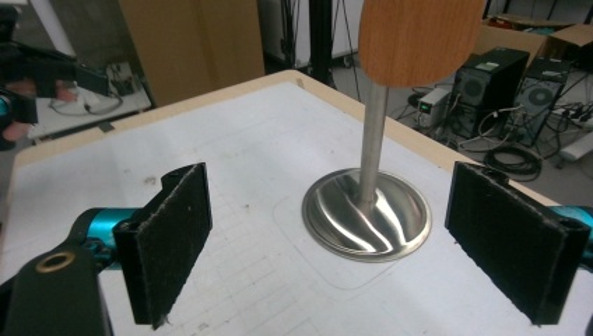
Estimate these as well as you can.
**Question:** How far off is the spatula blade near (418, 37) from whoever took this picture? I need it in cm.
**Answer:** I'd say 20.1 centimetres.

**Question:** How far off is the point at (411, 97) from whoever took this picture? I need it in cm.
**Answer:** I'd say 200.4 centimetres.

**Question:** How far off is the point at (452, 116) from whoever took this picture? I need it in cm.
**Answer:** I'd say 161.0 centimetres.

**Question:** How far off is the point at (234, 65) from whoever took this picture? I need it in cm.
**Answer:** I'd say 196.5 centimetres.

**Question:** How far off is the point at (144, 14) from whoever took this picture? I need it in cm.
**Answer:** I'd say 161.3 centimetres.

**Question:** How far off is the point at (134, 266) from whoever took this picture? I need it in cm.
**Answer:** I'd say 6.2 centimetres.

